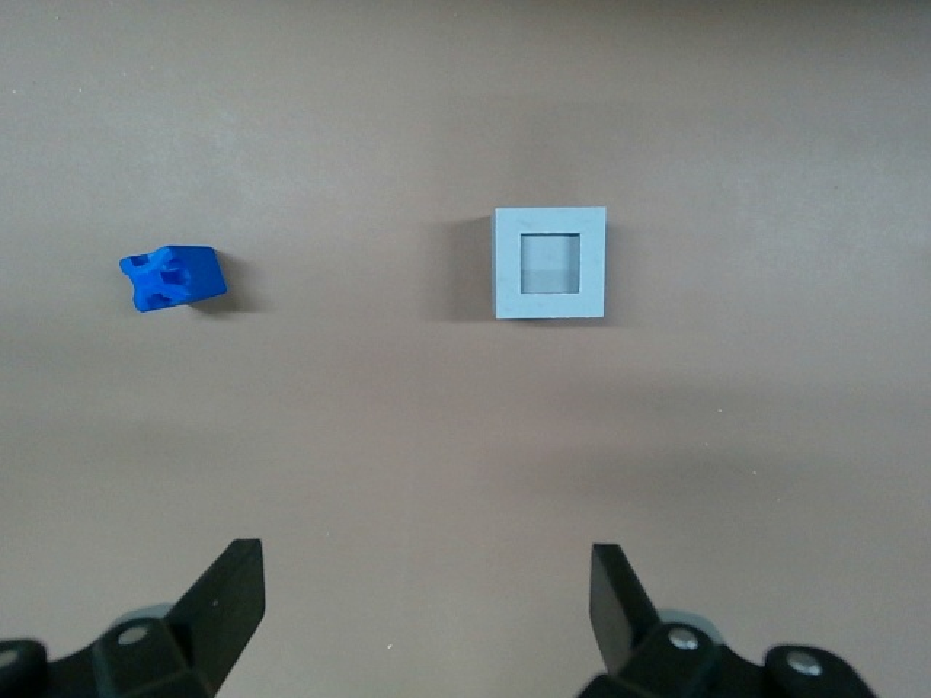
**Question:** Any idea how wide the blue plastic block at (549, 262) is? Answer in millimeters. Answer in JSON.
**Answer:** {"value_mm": 92}

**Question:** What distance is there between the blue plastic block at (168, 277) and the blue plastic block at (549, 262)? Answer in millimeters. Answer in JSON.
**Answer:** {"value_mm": 315}

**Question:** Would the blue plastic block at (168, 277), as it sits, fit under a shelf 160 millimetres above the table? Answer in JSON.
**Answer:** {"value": true}

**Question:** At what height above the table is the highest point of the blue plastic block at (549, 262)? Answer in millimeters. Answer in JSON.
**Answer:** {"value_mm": 80}

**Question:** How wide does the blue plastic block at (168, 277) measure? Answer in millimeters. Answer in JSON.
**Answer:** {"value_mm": 47}

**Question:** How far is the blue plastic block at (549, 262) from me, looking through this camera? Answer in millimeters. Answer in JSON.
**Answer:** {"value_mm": 476}

